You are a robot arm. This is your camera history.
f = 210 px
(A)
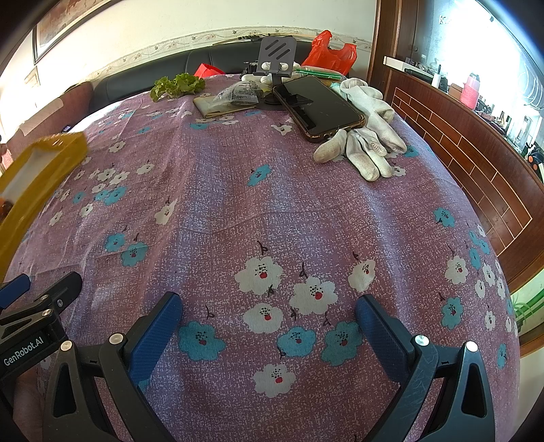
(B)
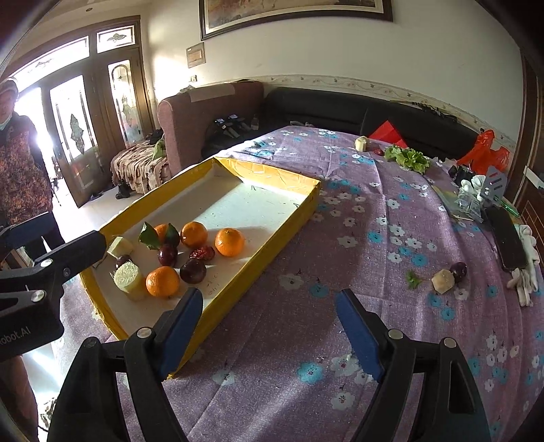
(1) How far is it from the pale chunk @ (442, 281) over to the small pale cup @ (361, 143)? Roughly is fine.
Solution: That's roughly 17 in.
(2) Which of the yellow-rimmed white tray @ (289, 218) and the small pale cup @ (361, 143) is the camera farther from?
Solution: The small pale cup, it's more distant.
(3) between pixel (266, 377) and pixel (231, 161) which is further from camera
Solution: It would be pixel (231, 161).
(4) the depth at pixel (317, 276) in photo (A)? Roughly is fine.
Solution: Looks like 5 in.
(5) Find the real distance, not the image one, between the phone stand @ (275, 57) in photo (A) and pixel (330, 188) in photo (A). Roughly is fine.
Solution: About 10 in, straight-line.
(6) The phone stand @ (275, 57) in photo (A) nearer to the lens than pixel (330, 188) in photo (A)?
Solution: no
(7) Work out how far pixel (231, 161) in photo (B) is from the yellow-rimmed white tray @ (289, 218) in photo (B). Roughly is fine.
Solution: It's about 8 in.
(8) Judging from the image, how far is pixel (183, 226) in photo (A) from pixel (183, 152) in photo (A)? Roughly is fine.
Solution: Straight line: 4 in.
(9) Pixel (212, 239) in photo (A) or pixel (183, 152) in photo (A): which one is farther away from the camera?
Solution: Pixel (183, 152) in photo (A) is further away.
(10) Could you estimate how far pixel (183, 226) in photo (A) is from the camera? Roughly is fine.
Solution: Roughly 5 in from the viewpoint.
